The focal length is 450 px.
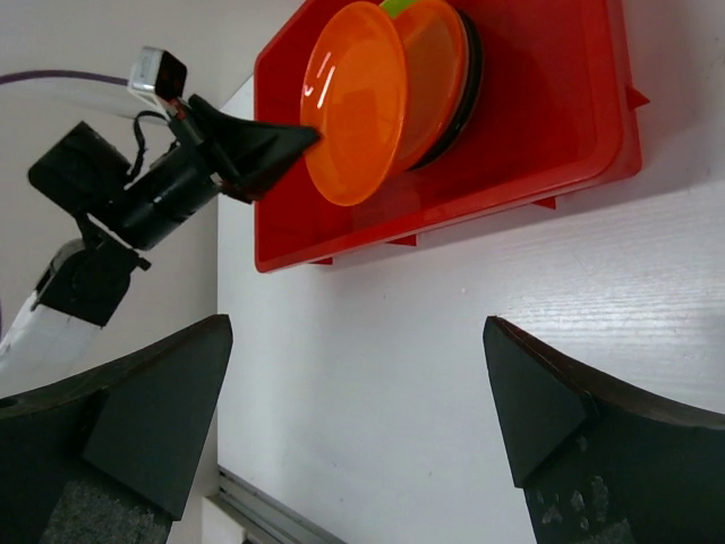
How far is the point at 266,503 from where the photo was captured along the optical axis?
665 mm

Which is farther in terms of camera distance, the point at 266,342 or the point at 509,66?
the point at 266,342

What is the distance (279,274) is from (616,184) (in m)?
0.484

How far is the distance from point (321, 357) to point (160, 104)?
336 mm

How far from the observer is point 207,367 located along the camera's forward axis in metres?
0.129

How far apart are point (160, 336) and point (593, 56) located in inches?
33.03

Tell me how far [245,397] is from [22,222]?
0.475 m

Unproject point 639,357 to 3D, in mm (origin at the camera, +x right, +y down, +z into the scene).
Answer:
(170, 57, 280)

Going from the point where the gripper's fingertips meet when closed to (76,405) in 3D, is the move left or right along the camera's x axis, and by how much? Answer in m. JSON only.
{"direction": "left", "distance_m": 0.044}

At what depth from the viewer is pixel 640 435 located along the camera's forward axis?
0.203 ft

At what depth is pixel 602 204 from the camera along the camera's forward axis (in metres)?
0.304

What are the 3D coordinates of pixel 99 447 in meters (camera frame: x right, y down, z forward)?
(-0.049, 0.032, 0.079)

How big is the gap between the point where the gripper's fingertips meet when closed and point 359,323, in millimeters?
362

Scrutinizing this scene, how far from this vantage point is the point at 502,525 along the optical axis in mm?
351

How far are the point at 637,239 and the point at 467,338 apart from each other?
157mm

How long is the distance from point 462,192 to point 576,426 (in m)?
0.332

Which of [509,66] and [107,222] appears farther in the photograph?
[107,222]

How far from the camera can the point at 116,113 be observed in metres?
0.845

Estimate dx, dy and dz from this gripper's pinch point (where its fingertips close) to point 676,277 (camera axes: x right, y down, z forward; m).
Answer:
(0.191, -0.014, 0.118)

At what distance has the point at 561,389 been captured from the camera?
0.287 feet

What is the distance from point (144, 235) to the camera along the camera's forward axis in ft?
1.353

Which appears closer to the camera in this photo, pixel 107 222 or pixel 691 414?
pixel 691 414

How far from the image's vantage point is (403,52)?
29.3 cm

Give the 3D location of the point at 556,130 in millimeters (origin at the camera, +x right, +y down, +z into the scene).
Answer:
(137, -103, 329)

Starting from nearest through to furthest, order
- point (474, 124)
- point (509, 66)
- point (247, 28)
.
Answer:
1. point (509, 66)
2. point (474, 124)
3. point (247, 28)

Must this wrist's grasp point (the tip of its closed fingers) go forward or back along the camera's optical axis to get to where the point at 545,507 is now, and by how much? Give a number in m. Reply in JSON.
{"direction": "back", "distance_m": 0.053}

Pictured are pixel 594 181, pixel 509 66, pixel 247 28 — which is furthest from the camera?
pixel 247 28
